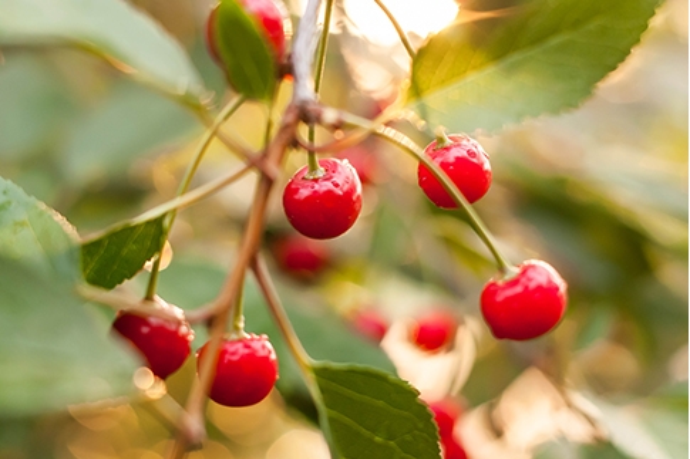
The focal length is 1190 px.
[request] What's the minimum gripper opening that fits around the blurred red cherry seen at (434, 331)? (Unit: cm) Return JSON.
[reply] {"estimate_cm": 1.8}
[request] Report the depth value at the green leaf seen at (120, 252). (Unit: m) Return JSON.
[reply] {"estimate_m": 0.218}
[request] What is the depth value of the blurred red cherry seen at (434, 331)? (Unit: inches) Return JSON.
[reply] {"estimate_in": 16.4}
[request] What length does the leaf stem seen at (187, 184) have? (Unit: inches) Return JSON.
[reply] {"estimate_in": 1.8}
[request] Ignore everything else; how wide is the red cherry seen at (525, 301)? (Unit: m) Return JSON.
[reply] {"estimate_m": 0.019}
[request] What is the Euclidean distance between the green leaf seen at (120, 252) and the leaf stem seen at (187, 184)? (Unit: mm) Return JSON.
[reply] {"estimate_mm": 25}
